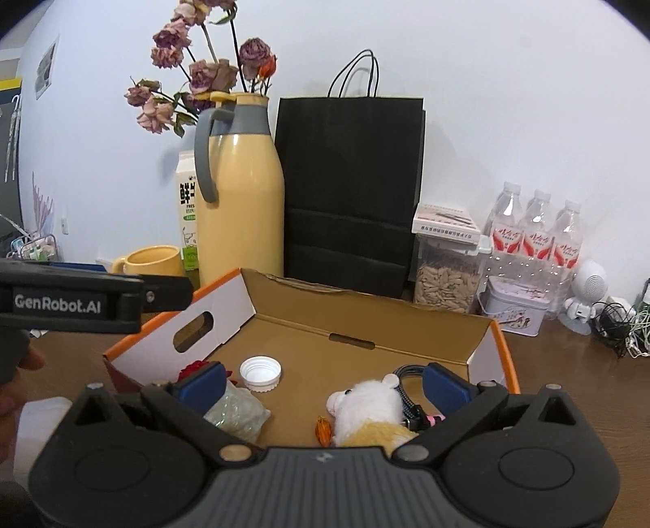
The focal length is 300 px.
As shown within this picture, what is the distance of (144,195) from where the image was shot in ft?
2.544

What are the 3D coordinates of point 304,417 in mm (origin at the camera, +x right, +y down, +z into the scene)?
(-20, 115, 262)

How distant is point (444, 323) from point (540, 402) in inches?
10.46

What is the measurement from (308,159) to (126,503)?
0.506 m

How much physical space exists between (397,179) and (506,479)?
0.431 meters

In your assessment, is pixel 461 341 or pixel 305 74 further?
pixel 305 74

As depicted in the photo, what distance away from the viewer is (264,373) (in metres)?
0.291

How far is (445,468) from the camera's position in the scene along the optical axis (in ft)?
0.161

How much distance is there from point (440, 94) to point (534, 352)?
18.19 inches

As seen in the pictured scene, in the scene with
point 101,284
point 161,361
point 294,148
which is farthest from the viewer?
point 294,148

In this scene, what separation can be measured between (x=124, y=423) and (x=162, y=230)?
887mm

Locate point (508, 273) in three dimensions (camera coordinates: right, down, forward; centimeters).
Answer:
(31.7, -3.4, 45.8)

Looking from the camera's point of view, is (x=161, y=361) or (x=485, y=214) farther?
(x=485, y=214)

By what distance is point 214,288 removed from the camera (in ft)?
1.114

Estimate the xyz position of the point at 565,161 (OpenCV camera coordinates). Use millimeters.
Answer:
(438, -241, 381)

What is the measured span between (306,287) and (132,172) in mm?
808

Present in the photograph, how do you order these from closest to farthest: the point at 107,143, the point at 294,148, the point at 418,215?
the point at 418,215 → the point at 294,148 → the point at 107,143

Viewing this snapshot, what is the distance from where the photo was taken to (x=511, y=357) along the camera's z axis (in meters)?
0.356

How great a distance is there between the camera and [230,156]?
35.9cm

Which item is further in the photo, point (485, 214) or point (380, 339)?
point (485, 214)

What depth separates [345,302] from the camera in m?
0.357

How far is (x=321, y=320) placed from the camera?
0.379 metres

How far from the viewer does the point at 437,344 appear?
337 mm
